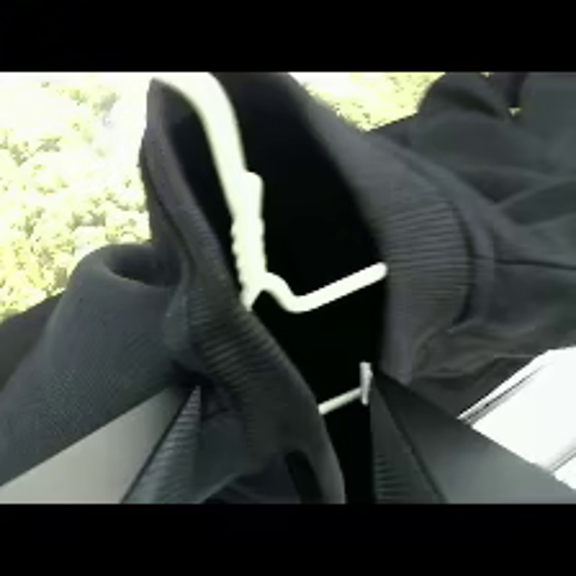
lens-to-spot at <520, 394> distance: 55.7 cm
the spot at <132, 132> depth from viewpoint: 54.4 cm
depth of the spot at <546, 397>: 55.9 cm
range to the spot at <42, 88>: 54.1 cm
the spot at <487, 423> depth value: 55.5 cm
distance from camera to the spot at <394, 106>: 56.0 cm
